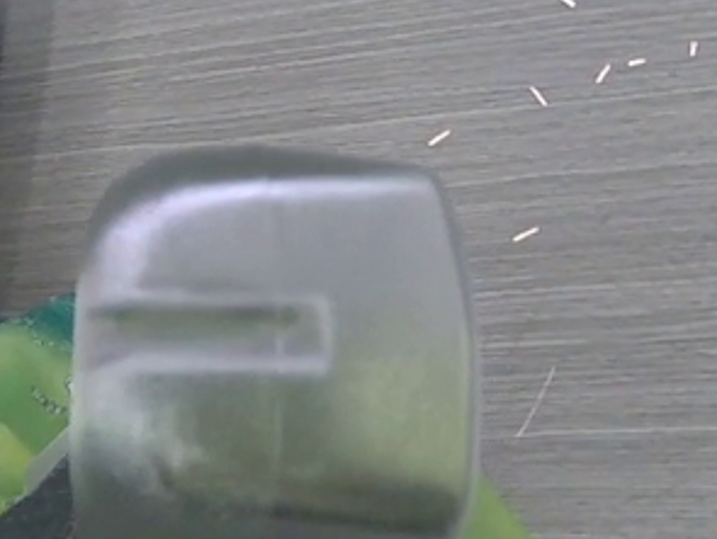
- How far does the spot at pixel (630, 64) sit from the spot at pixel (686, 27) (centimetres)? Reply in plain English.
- About 2.5 cm apart.
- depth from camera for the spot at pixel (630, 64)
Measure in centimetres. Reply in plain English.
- It's roughly 38.3 cm from the lens.
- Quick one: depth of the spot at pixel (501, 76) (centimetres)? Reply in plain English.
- Depth: 38.8 cm.
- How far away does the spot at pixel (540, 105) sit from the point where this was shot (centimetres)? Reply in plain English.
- Approximately 38.1 cm.
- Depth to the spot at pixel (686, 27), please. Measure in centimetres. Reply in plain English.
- About 38.5 cm from the camera.
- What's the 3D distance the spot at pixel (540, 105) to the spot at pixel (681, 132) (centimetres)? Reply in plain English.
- About 5.1 cm.
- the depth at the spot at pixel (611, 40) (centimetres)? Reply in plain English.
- The depth is 38.8 cm.
